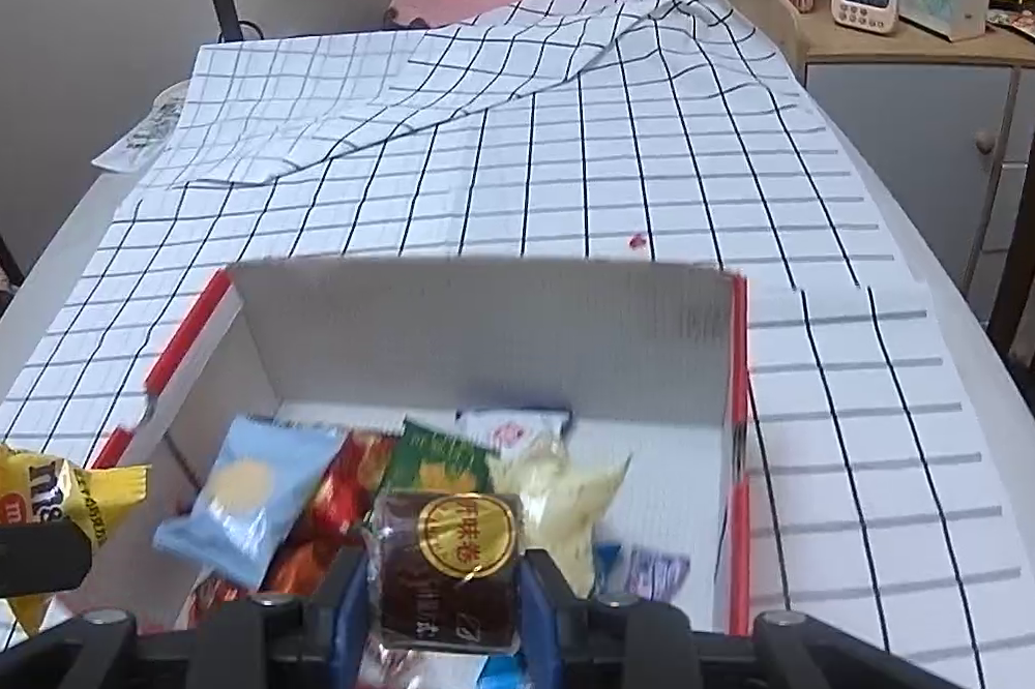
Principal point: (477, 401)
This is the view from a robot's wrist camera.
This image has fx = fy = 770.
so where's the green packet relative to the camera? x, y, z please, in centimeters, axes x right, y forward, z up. (-0.9, 38.7, -3.7)
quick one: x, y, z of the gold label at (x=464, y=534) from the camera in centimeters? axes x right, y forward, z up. (0.3, 14.5, -2.8)
